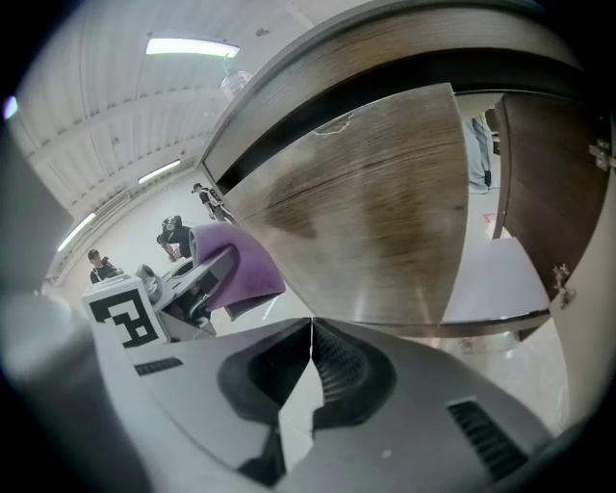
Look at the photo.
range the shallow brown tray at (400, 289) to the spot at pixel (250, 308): shallow brown tray not found
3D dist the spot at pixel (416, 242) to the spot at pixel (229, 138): 301 millimeters
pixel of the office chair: not in this picture
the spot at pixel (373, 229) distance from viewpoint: 183 millimeters
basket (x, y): not in this picture
